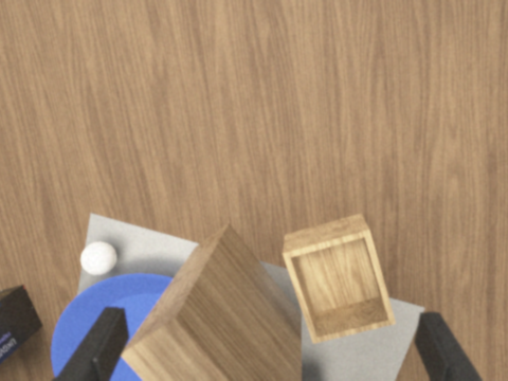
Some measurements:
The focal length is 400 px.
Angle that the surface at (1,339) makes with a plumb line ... 0°
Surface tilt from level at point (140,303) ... 0°
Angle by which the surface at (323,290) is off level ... 0°
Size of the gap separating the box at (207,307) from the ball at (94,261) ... 6.4 cm
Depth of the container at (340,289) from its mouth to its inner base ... 3.5 cm
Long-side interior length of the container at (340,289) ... 6.7 cm
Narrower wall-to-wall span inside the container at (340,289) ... 5.4 cm
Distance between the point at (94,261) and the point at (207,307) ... 14.0 cm
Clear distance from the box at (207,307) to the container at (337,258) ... 0.8 cm
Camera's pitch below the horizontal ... 75°
